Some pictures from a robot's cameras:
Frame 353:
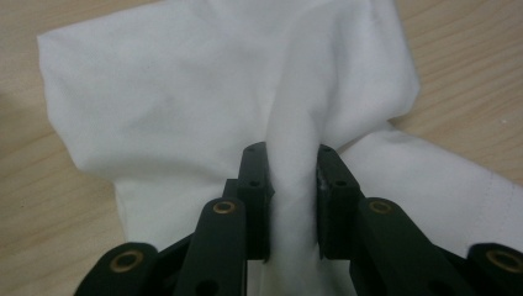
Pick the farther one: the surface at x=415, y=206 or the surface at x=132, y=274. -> the surface at x=415, y=206
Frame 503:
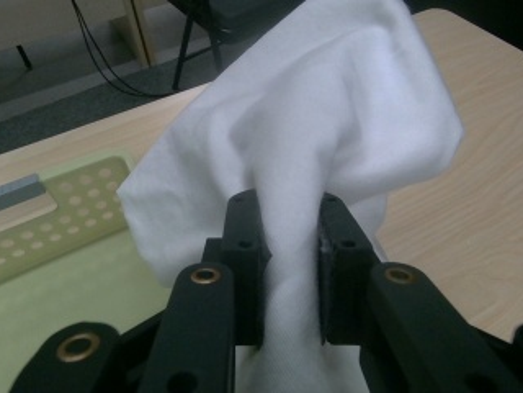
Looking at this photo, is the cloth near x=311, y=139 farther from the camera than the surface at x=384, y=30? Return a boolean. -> false
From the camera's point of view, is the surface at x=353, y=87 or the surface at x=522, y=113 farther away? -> the surface at x=522, y=113
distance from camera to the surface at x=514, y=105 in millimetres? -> 426mm
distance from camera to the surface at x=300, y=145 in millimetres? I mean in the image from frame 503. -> 103mm
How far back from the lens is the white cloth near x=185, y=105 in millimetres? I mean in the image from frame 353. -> 101mm
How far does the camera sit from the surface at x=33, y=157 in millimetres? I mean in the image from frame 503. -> 372mm
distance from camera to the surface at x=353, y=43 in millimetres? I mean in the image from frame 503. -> 140mm
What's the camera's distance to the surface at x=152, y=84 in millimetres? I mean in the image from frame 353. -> 98mm
